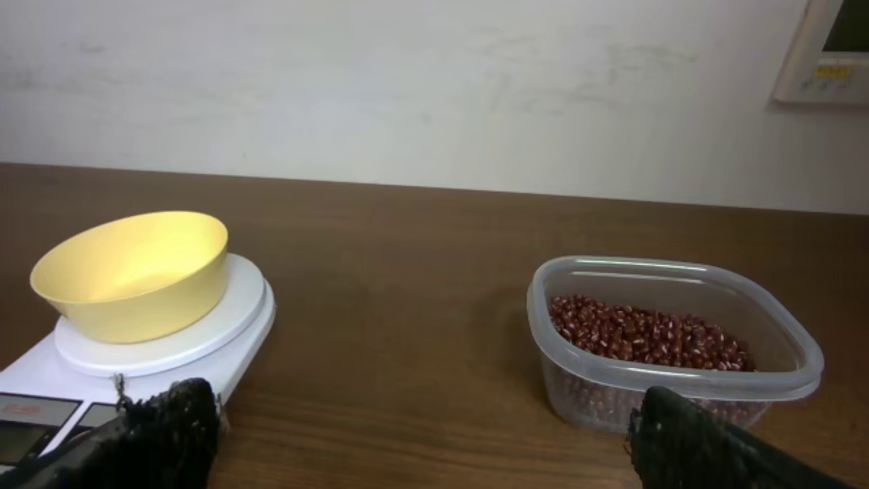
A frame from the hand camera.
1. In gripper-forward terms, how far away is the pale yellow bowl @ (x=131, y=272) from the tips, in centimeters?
23.8 cm
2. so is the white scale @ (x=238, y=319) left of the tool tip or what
yes
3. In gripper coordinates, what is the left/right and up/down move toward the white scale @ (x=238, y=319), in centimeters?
14.2 cm left / 11.3 cm down
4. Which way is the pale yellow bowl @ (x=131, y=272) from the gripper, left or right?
left
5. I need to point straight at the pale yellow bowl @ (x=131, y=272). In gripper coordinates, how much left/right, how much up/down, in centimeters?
24.3 cm left / 9.6 cm down
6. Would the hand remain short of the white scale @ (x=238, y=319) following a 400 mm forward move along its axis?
no
